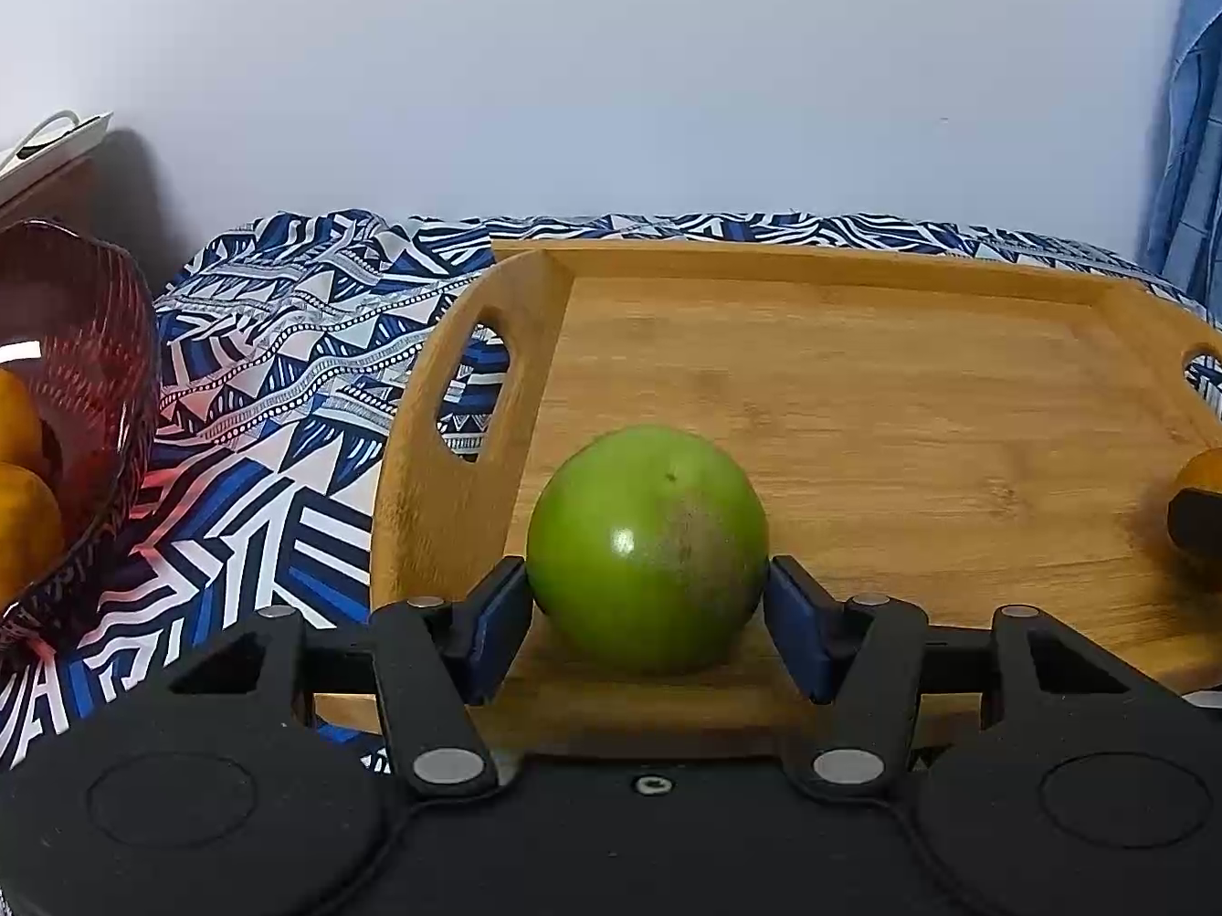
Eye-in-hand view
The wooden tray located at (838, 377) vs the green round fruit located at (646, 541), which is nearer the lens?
The green round fruit is closest.
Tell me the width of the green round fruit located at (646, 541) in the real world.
Probably around 0.050 m.
